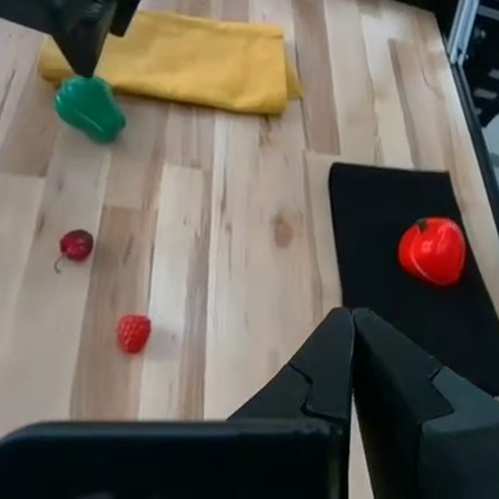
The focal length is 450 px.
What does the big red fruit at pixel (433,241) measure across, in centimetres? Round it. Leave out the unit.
6
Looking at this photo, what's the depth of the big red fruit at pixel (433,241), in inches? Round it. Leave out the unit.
16
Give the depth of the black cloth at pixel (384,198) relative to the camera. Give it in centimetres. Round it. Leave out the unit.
45
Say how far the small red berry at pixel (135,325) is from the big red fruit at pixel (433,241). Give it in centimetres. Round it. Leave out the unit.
25
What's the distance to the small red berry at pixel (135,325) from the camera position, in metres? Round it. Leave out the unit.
0.31
